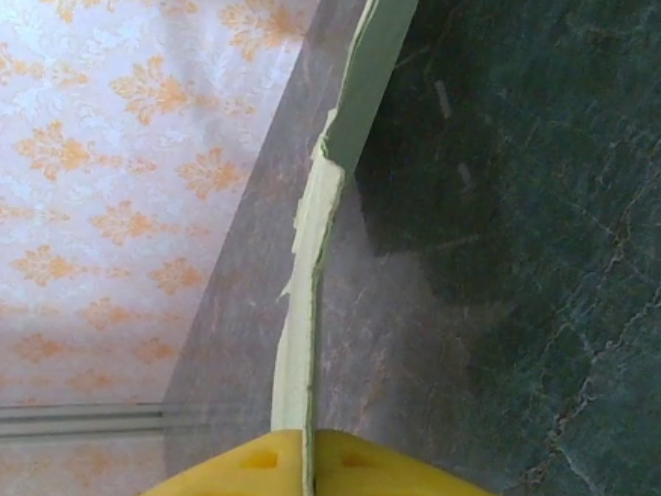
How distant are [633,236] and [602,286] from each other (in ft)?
0.060

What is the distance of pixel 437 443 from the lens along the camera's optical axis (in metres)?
0.255

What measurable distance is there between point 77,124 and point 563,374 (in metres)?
0.382

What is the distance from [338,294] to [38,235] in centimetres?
31.1

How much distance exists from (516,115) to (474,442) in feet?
0.418

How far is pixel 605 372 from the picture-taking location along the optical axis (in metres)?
0.184

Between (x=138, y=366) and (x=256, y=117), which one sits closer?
(x=256, y=117)

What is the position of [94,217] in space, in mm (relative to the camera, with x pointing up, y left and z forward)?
(27, 207, 510)

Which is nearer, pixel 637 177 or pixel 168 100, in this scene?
pixel 637 177

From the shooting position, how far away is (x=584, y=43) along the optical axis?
0.652ft

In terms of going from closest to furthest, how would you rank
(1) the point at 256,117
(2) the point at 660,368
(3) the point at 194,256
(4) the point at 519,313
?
(2) the point at 660,368, (4) the point at 519,313, (1) the point at 256,117, (3) the point at 194,256

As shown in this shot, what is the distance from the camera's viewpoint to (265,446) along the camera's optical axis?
8.3cm

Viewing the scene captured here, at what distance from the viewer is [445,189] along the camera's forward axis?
0.262 m

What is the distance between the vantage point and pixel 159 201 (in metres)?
0.513

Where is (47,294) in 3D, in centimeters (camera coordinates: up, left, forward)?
(-4.5, 27.9, 57.4)

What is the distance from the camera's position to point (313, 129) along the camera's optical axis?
0.395 meters

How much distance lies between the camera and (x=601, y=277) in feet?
0.615

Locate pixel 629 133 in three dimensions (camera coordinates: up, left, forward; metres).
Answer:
(0.035, -0.091, 0.181)

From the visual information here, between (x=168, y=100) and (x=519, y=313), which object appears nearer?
(x=519, y=313)

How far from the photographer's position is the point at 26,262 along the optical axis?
1.751ft

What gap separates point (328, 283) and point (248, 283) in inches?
5.97

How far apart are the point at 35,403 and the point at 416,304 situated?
62.7 cm

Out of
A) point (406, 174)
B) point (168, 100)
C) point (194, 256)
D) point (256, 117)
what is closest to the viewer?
point (406, 174)
